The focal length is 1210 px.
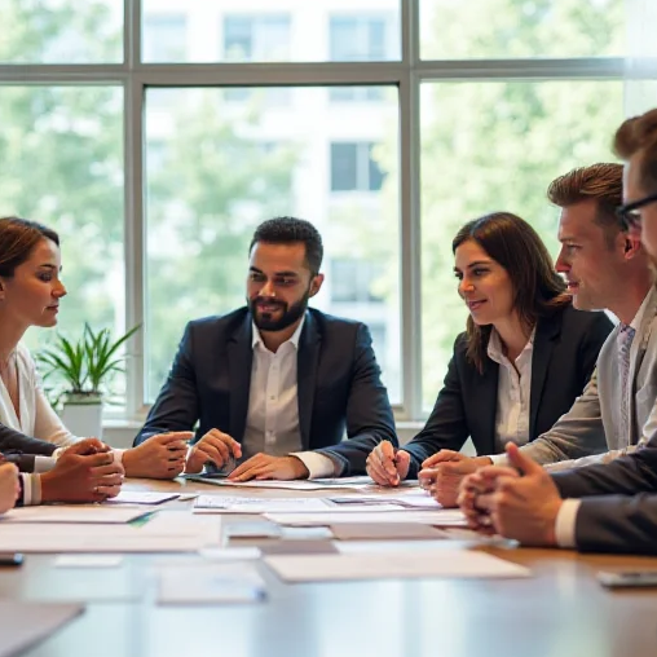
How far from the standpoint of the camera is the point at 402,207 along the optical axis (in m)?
6.28

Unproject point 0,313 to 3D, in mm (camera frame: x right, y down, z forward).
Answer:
(-976, -45, 3581)

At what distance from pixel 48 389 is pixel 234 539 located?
13.8 ft

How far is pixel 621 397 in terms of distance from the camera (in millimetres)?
2859

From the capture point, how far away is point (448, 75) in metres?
6.27

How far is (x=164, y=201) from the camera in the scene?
6337 mm

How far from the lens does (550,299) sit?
11.7 ft

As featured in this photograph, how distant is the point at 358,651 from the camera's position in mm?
1193

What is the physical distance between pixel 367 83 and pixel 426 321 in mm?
1255

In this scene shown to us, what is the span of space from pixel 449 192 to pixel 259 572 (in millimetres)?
4817

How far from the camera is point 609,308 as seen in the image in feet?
10.0

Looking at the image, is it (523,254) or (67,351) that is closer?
(523,254)

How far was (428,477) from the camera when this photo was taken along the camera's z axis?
2.60 m

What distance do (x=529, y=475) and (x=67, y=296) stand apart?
466 cm

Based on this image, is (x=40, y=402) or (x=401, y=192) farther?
(x=401, y=192)

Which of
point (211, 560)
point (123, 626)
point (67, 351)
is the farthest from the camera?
point (67, 351)

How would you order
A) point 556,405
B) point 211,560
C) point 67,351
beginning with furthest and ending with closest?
point 67,351
point 556,405
point 211,560

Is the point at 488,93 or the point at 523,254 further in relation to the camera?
the point at 488,93

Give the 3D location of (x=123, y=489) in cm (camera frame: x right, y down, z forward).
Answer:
(-48, 37, 279)

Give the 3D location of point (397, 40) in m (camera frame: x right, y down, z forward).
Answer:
(0.35, -1.47, 6.29)

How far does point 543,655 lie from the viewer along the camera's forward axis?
3.86 ft

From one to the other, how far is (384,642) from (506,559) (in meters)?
0.56

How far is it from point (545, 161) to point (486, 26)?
75cm
